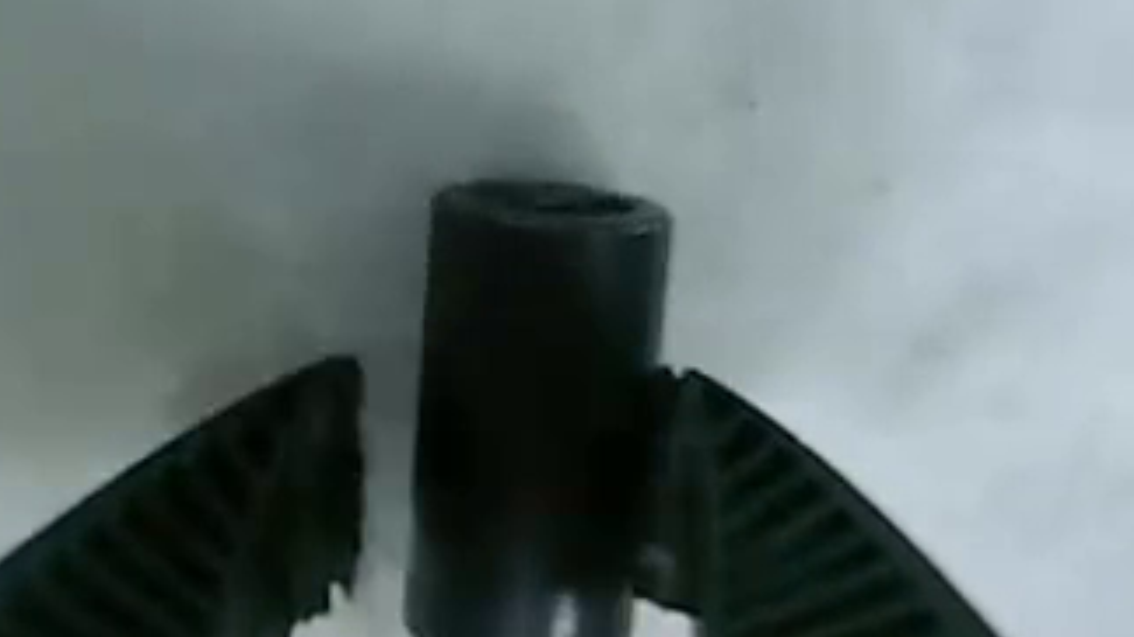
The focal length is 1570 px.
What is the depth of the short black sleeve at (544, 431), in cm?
12.0
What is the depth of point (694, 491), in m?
0.111
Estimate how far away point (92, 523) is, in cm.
10.6
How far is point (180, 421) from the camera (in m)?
0.144
